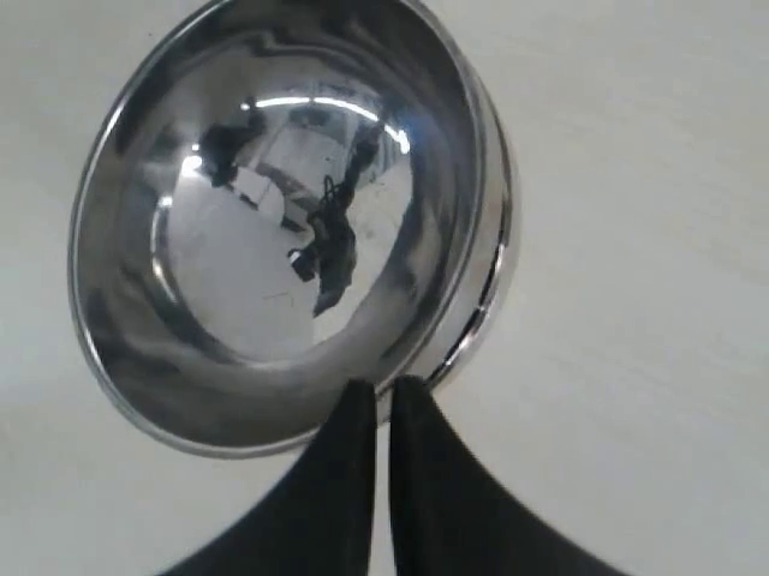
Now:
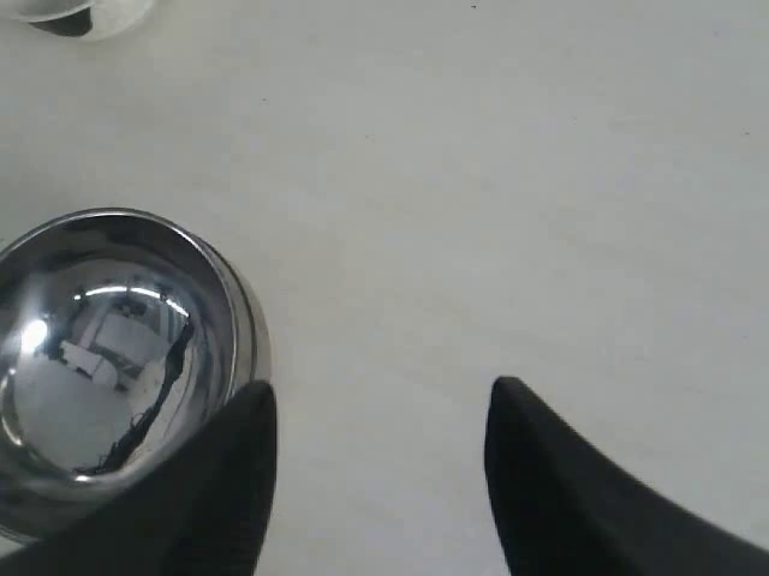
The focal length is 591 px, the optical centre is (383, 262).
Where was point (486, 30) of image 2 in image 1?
out of view
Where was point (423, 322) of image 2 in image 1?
[742, 175]
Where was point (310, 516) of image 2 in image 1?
[533, 431]
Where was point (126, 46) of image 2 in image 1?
out of view
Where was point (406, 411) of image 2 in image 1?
[698, 309]
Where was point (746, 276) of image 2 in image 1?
out of view
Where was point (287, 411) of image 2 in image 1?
[506, 286]
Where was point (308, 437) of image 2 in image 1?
[535, 326]
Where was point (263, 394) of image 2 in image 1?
on the gripper
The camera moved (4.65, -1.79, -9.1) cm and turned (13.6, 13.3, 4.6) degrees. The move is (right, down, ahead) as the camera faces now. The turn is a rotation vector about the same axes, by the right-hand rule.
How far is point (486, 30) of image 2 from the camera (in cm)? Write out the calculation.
In image 1: out of view, so can't triangulate
Depth by eye ≈ 36.3 cm
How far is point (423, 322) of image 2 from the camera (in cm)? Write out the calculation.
In image 1: (742, 175)
Lens distortion: small
With the camera's turn undone = (742, 175) rotated by (-13.6, -13.3, -4.6) degrees = (570, 298)
Parallax in x = 570 − 423 = 147 px
Pixels from centre = 570 − 383 = 187 px
Depth = (focal length × move right − pixels from centre × move ahead) ÷ parallax = (591 × 4.65 − 187 × (-9.1)) ÷ 147 = (2748.15 − (-1701.7)) ÷ 147 = 4449.85 ÷ 147 = 30.3 cm
